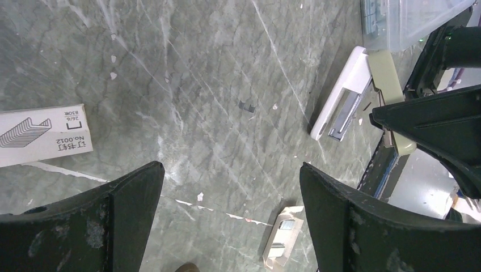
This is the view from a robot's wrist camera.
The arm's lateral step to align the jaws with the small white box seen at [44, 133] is 10 cm to the left.
